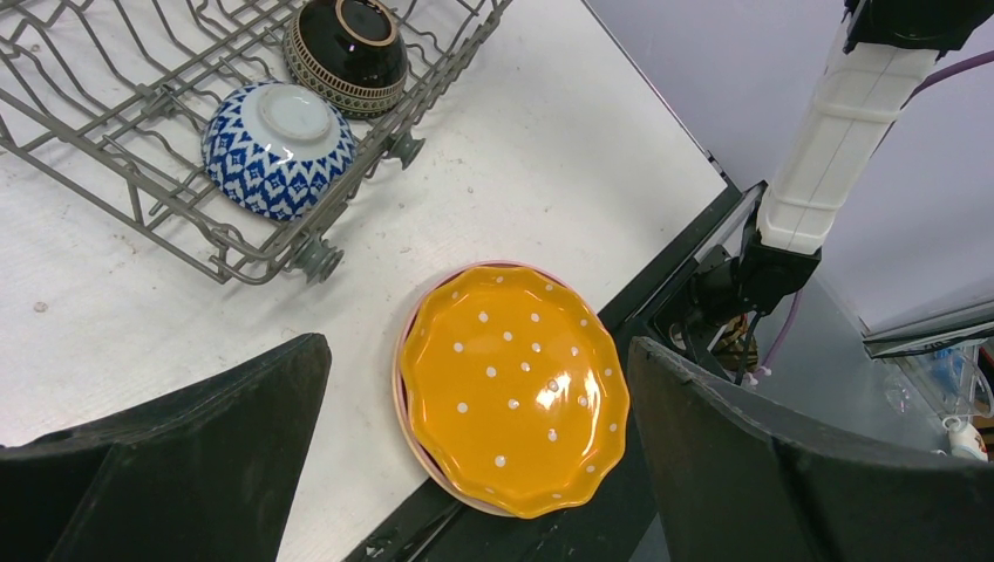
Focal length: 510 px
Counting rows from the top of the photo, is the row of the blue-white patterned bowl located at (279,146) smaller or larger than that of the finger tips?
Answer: The row number is smaller for the blue-white patterned bowl located at (279,146).
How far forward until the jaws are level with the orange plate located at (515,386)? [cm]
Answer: 11 cm from the fingertips.
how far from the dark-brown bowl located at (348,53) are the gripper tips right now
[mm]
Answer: It's 359 mm.
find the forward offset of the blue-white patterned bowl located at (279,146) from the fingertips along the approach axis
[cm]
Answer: Close to 22 cm.
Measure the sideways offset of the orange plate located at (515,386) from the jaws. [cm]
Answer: Best guess: 2 cm right.
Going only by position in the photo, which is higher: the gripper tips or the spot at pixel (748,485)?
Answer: In the photo, the gripper tips appear higher than the spot at pixel (748,485).
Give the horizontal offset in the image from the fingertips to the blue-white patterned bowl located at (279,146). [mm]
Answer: Best guess: 148 mm left.
